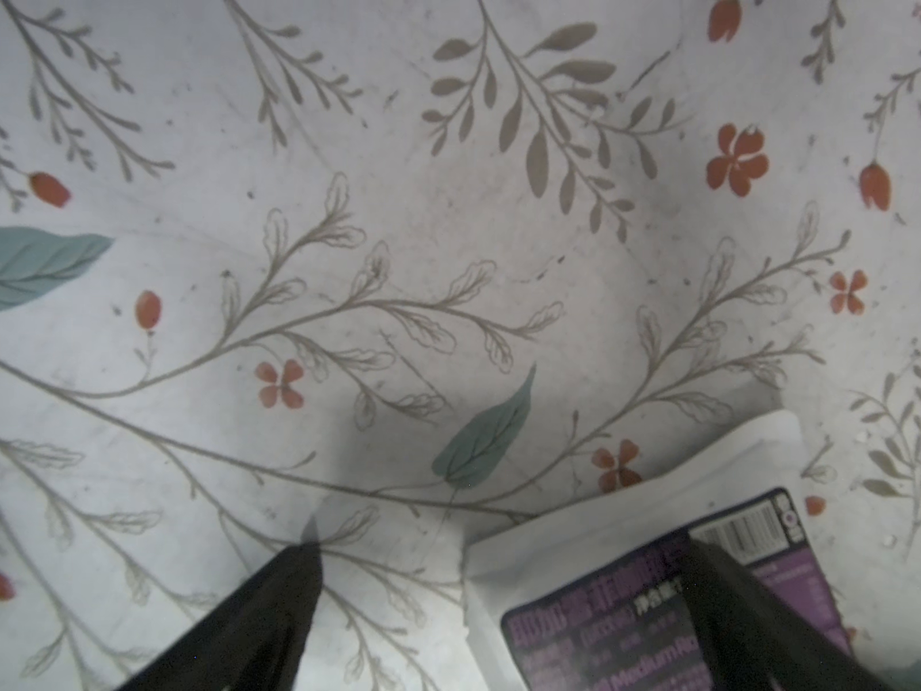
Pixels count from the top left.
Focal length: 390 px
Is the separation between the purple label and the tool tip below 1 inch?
no
